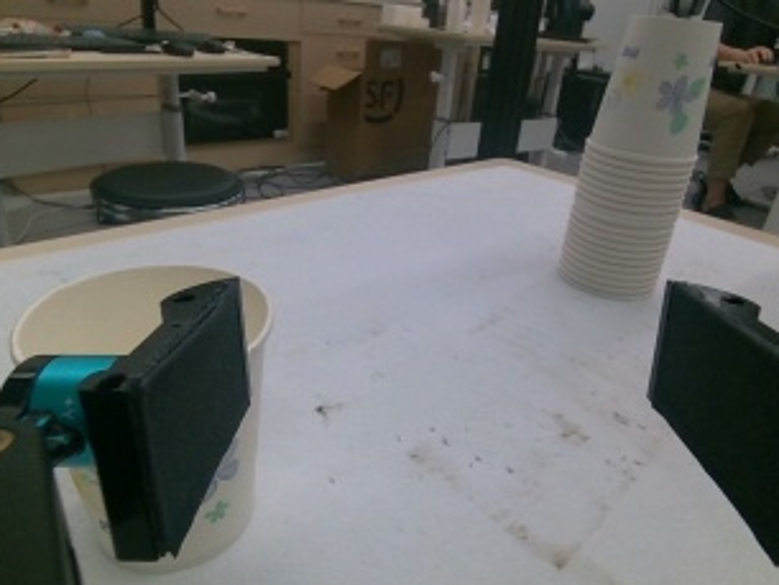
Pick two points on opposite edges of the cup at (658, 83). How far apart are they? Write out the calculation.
Actual size ≈ 5.6 cm
Edges: (613, 74), (706, 94)
Size in the image = √((706 - 613)² + (94 - 74)²) = 95 px
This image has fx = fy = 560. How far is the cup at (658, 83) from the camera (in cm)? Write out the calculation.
Distance = focal length · actual size / size in the image = 560 · 5.6 / 95 = 33.0 cm
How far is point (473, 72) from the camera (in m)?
2.431
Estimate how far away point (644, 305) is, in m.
0.391
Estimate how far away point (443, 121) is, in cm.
229.4
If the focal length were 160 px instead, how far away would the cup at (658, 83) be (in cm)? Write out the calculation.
Distance = focal length · actual size / size in the image = 160 · 5.6 / 95 = 9.4 cm
